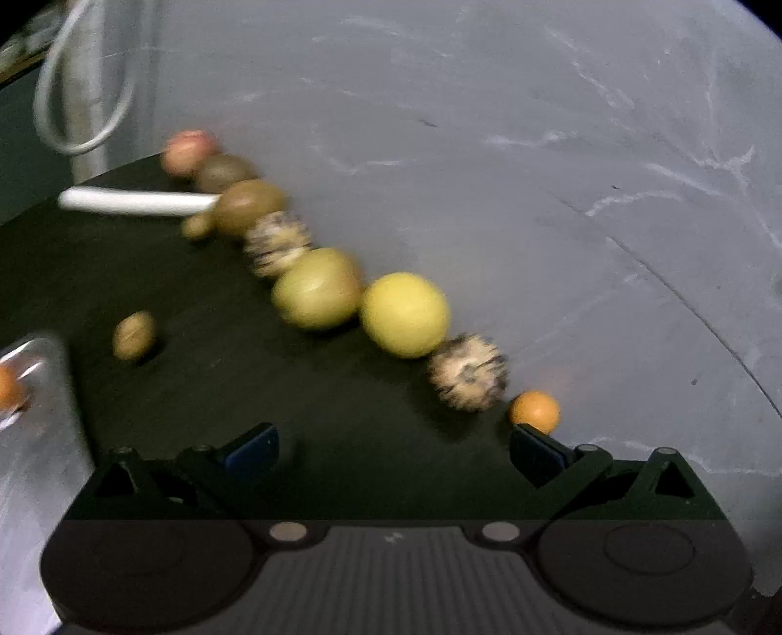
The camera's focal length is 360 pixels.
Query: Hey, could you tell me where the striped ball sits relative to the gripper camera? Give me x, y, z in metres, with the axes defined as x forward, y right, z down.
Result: (0.239, -0.083, -0.067)
